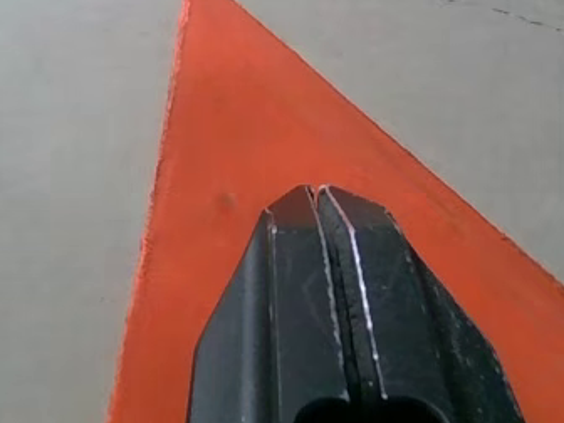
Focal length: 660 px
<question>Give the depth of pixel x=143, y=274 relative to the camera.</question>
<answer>9.8 centimeters</answer>
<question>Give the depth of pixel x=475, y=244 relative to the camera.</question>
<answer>10.5 centimeters</answer>
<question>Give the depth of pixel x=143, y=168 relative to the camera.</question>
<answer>10.7 centimeters</answer>
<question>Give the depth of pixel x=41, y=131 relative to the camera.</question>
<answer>10.8 centimeters</answer>
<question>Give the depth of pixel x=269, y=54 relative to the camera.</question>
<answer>12.2 centimeters</answer>
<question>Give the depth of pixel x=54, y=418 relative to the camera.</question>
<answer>8.6 centimeters</answer>
